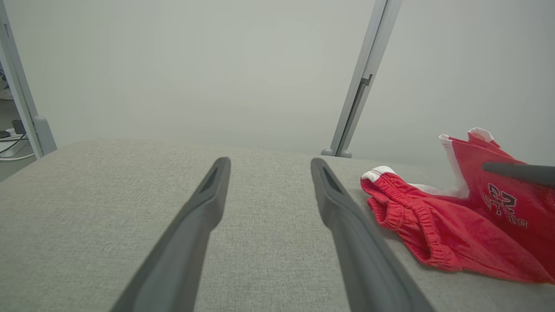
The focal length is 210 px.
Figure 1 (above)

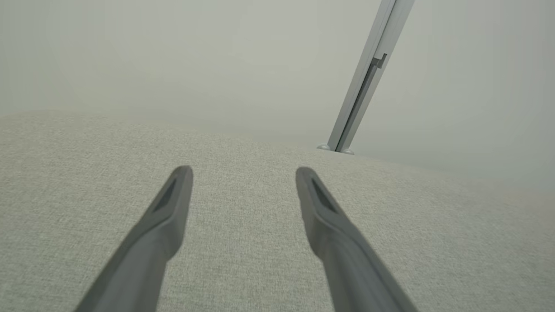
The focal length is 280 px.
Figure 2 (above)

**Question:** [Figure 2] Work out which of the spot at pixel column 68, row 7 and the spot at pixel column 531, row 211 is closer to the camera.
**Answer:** The spot at pixel column 531, row 211

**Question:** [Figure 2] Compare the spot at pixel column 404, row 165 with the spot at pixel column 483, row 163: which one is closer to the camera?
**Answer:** The spot at pixel column 404, row 165

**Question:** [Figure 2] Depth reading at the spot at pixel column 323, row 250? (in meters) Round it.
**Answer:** 0.08 meters

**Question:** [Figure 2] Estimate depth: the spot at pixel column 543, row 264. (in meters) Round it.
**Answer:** 0.32 meters

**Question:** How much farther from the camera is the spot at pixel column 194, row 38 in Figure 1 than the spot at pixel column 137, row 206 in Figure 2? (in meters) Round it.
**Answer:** 0.33 meters

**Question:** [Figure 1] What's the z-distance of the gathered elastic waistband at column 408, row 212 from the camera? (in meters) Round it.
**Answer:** 0.24 meters

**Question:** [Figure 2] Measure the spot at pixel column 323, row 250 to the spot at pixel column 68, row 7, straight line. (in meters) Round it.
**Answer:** 0.80 meters

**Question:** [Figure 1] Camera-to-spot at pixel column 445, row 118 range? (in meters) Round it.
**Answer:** 0.72 meters

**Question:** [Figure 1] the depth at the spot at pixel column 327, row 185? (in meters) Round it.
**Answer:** 0.09 meters

